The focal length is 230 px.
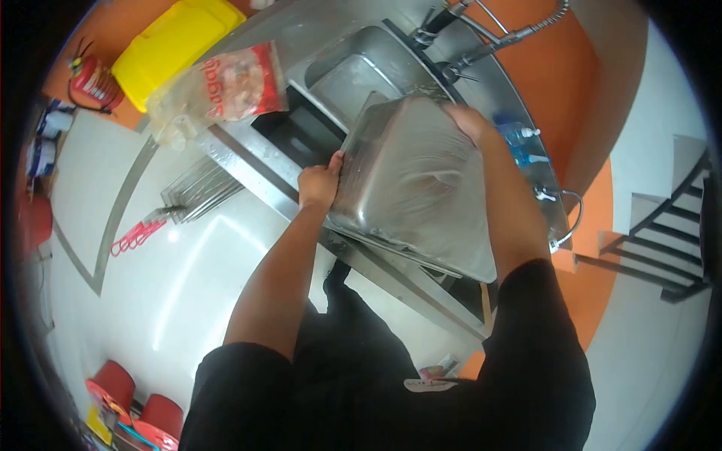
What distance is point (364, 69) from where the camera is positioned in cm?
58.1

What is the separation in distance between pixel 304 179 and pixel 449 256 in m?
0.33

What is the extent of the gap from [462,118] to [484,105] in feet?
1.20

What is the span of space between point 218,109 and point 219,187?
65.8 centimetres

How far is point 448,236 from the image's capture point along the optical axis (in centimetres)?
43.9

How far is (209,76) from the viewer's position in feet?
0.97

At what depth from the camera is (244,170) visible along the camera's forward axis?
15.61 inches

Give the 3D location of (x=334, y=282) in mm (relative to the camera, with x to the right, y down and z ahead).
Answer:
(-168, 278, 1183)

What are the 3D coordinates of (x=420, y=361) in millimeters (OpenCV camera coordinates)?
(517, 1277, 1909)

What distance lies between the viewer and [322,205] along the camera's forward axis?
0.41 metres

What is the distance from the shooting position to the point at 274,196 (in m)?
0.42

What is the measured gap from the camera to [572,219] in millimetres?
736

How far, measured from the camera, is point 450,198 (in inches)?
16.44

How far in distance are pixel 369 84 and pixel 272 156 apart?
0.39m

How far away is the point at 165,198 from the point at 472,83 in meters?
1.21

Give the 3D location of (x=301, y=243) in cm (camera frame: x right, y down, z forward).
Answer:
(-9.8, 2.3, 33.9)

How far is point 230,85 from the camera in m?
0.34
